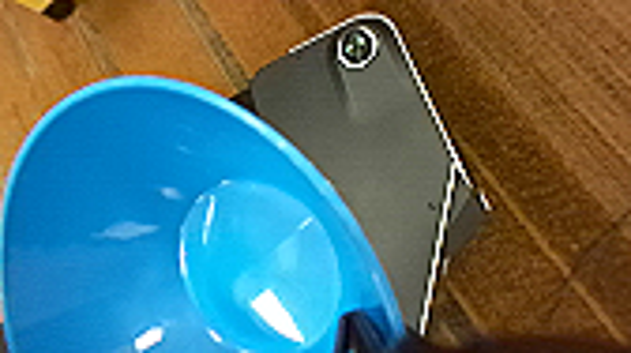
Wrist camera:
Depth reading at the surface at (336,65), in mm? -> 495
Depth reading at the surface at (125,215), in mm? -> 167
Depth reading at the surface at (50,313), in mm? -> 153
